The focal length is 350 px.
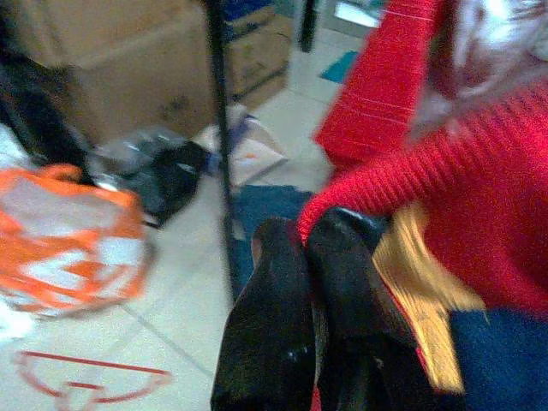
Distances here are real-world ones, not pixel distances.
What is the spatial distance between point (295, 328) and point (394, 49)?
0.34m

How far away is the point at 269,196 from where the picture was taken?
40.91 inches

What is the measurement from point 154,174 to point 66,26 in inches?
14.73

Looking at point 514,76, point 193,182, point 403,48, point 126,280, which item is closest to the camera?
point 403,48

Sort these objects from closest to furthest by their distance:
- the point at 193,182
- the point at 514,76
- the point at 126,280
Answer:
the point at 514,76, the point at 126,280, the point at 193,182

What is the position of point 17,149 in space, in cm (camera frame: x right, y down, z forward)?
(-66.4, -14.8, 90.0)

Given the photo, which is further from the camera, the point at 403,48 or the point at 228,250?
the point at 228,250

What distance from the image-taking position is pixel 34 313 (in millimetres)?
762

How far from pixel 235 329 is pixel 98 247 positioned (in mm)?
662

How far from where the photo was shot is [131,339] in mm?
782

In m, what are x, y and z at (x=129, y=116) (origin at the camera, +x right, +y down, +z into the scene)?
(-0.390, -0.241, 0.938)

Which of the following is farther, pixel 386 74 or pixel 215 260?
pixel 215 260

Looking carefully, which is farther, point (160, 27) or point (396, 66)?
point (160, 27)

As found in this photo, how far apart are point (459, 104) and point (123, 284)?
0.74 m

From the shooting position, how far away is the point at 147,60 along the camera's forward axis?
35.61 inches

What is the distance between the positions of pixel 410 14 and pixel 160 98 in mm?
827

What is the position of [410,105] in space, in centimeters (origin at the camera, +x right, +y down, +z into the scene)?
(13.6, -10.1, 34.8)

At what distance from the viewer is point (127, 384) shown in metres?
0.72

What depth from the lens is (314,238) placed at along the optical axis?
0.08 m

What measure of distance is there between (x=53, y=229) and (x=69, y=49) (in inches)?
16.29

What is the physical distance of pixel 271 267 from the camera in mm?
70

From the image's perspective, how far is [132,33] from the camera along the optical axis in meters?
0.88

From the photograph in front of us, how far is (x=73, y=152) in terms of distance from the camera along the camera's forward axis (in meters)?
0.91
